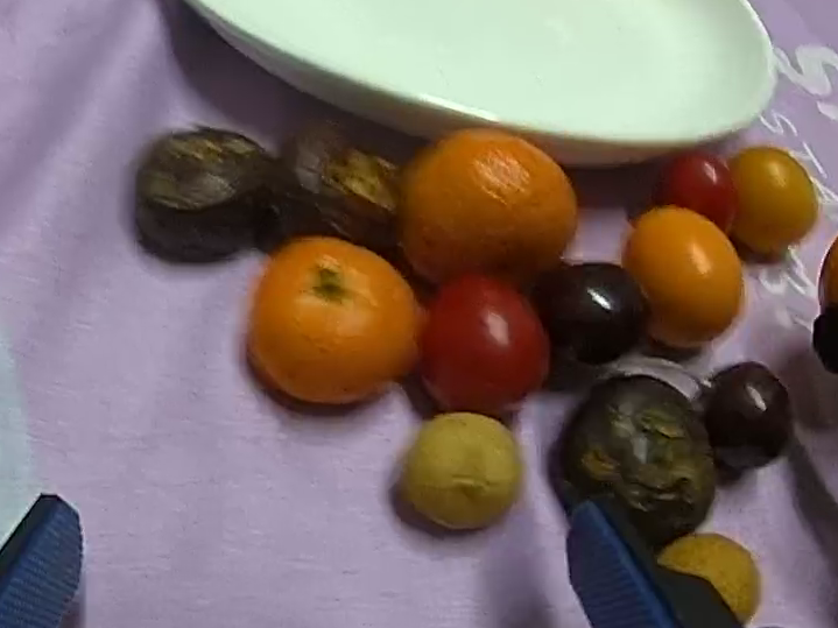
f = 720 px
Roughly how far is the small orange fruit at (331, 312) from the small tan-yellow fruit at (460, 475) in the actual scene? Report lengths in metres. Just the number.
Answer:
0.043
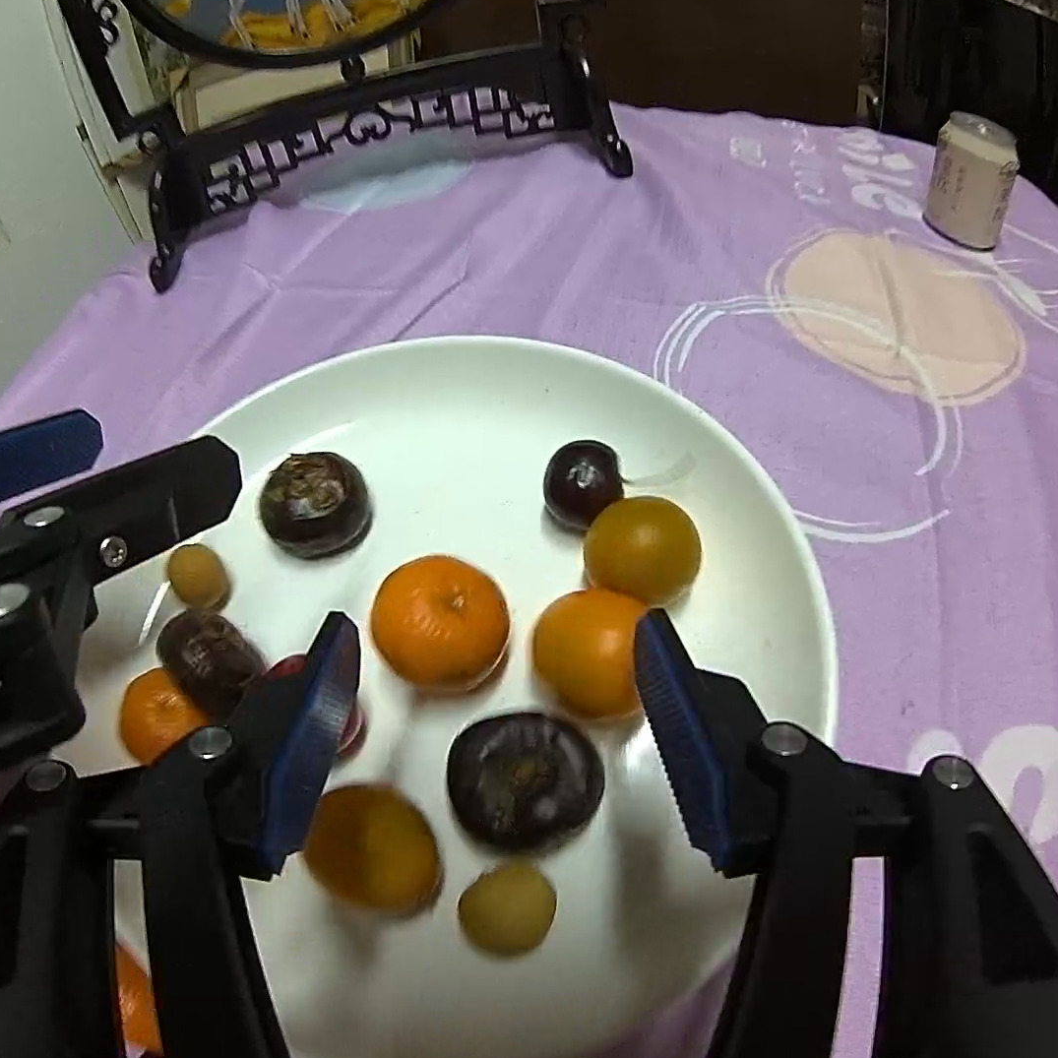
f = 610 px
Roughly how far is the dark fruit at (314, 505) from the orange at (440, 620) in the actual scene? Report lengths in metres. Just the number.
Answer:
0.072
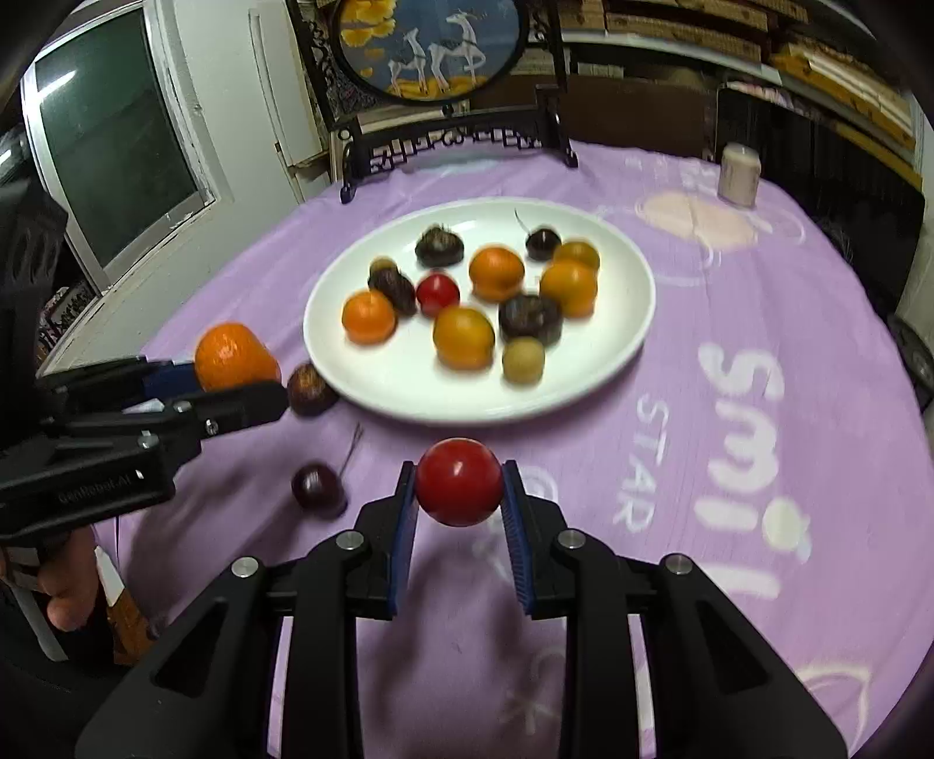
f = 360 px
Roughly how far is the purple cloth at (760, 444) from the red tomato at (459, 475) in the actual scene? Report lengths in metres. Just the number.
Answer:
0.189
